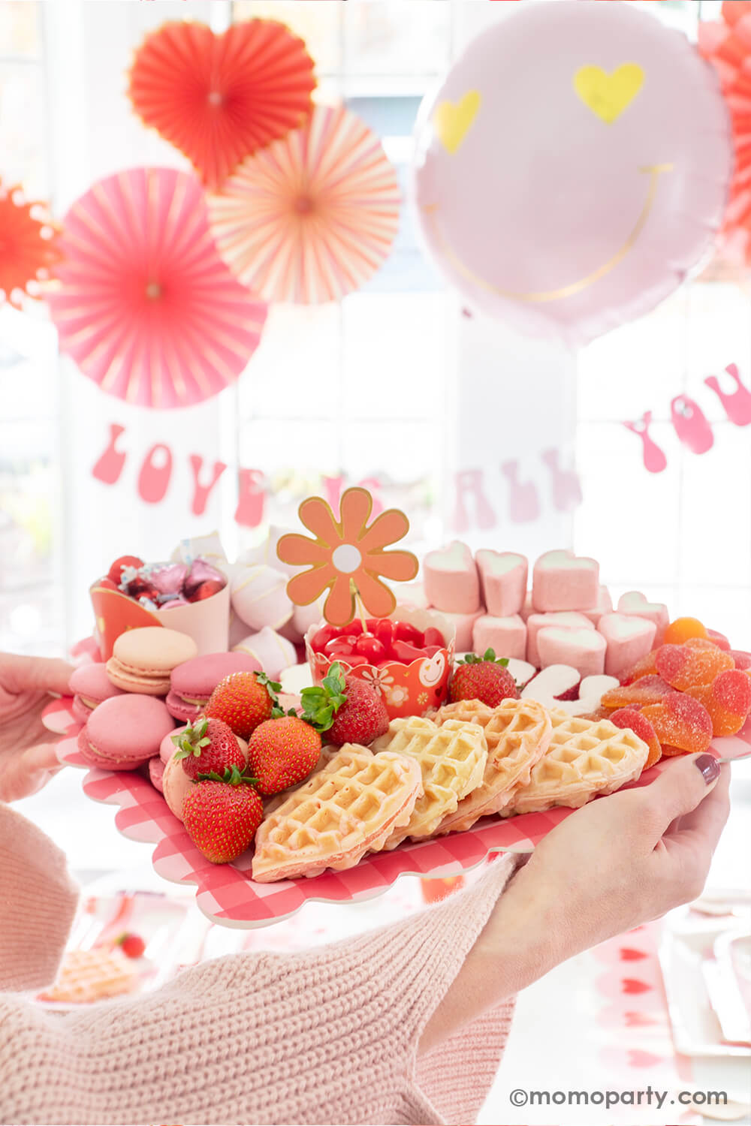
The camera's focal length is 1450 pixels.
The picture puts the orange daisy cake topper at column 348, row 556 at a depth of 71.8cm.
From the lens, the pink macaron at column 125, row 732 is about 68.6cm away.
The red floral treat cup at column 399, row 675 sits 70.8cm from the camera.
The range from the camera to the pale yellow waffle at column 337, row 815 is 61.8cm.
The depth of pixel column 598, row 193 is 79.3cm.
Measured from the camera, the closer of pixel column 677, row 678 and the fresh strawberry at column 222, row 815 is the fresh strawberry at column 222, row 815.
